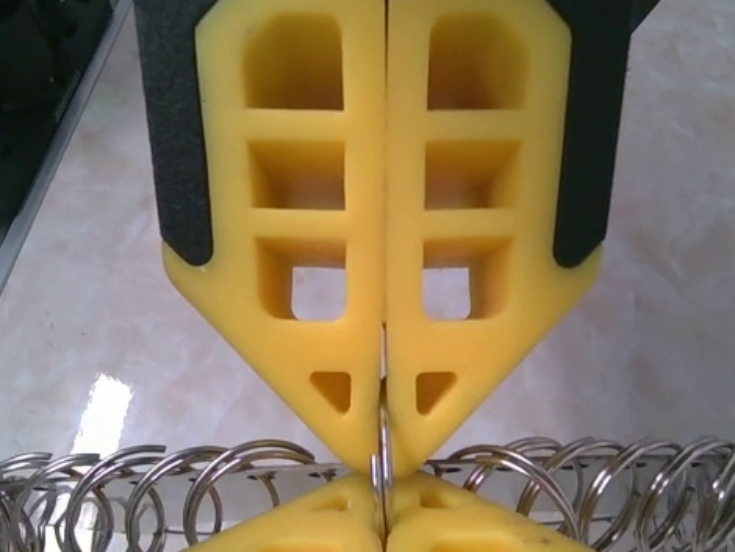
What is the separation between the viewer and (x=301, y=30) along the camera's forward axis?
68 mm

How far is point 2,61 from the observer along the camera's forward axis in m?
0.35

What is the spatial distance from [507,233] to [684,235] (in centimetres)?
34.3

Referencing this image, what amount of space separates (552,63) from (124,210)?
1.076ft

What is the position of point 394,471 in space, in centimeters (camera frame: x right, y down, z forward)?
(0.4, 2.6, 8.2)

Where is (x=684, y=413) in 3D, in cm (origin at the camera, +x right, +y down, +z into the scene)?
(16.0, 6.9, 30.5)

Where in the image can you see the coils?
(635,501)

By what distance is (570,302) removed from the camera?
0.07 m

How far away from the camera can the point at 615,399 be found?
1.007 feet

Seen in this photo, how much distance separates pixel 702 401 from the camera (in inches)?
12.16

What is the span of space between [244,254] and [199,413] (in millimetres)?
238

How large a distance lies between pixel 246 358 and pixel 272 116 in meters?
0.03

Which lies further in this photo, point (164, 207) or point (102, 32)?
point (102, 32)

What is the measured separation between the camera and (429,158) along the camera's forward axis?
0.07m

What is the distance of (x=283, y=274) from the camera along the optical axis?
8.8 centimetres

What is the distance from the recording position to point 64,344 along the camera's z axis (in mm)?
308

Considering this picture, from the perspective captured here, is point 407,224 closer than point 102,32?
Yes

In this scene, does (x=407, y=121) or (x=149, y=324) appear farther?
(x=149, y=324)
